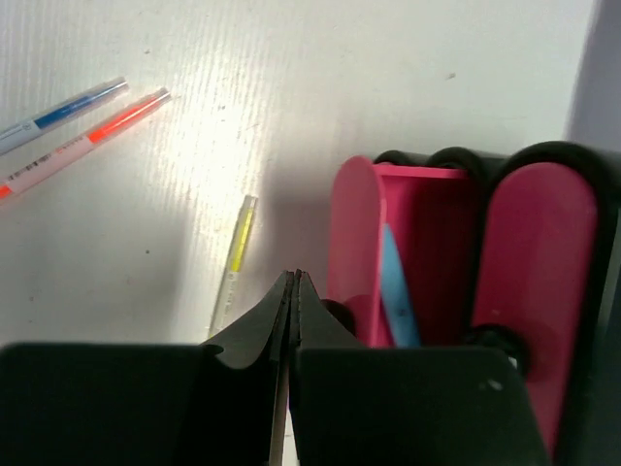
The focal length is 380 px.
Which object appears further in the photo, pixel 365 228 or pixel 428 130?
pixel 428 130

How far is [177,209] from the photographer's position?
24.8 cm

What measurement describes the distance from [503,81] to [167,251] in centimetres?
33.1

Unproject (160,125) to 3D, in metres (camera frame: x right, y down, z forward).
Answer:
(-0.094, -0.070, 0.236)

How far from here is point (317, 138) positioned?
282mm

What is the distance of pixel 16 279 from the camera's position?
217mm

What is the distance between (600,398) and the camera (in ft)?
0.508

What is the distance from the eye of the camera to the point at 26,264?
218 mm

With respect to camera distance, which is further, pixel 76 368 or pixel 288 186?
pixel 288 186

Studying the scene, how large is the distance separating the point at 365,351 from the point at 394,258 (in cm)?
20.0

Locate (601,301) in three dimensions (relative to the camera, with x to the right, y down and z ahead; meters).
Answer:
(0.113, 0.024, 0.146)

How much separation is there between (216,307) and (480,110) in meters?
0.287

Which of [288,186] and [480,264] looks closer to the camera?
[480,264]

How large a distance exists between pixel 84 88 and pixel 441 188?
0.702ft

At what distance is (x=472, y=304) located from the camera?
203 millimetres

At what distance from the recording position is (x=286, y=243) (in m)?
0.285

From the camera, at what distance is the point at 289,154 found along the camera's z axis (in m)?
0.275
